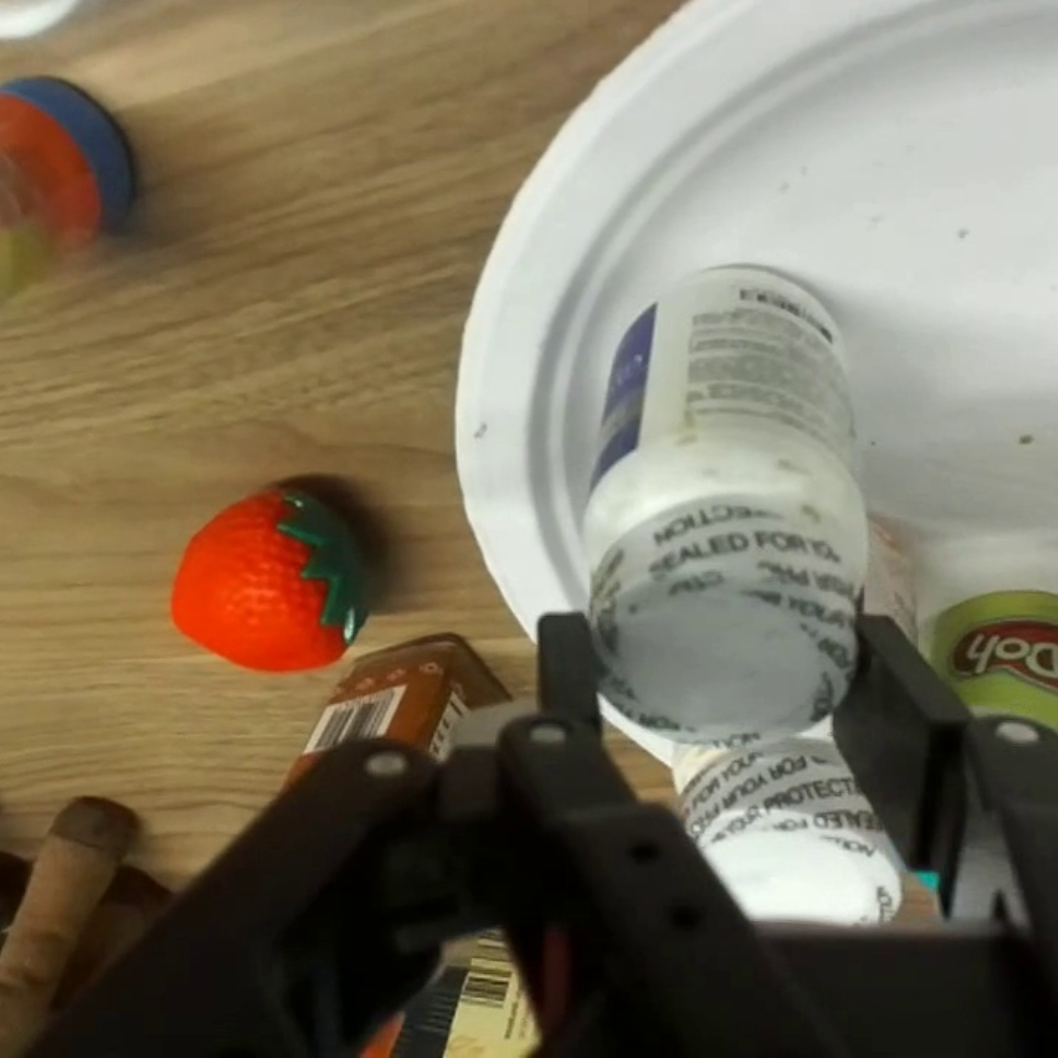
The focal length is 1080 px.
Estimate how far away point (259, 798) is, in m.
0.379
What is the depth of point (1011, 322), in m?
0.200
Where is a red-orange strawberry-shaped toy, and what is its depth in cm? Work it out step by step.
Position in the image: (266, 585)
Endpoints: (196, 536), (359, 630)
Span in pixels = sqrt((359 - 196)^2 + (630 - 536)^2) = 188 px
Actual span ≈ 4.5 cm
Depth = focal length * actual span / span in pixels = 1080 * 4.5 / 188 = 25.9 cm
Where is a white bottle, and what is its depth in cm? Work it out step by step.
Position in the image: (725, 512)
Endpoints: (586, 516), (858, 491)
Span in pixels = sqrt((858 - 586)^2 + (516 - 491)^2) = 273 px
Actual span ≈ 4.1 cm
Depth = focal length * actual span / span in pixels = 1080 * 4.1 / 273 = 16.2 cm
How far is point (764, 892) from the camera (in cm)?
18.7
